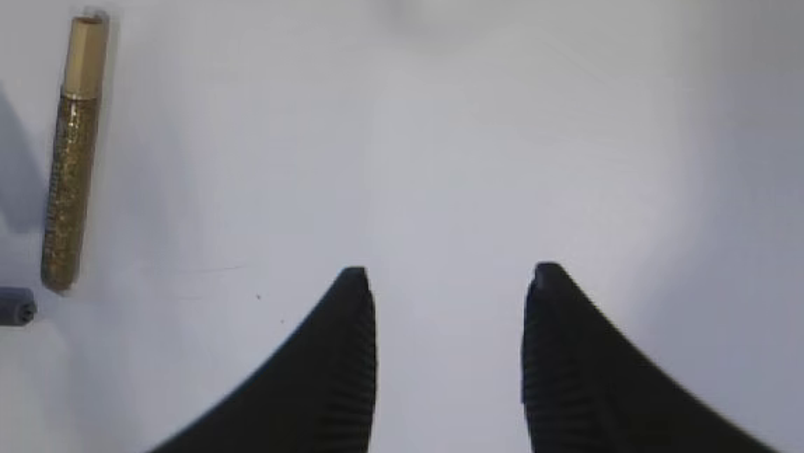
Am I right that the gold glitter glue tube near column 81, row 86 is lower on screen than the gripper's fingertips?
No
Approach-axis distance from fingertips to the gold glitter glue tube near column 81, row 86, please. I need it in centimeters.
18
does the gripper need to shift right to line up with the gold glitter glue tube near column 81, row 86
No
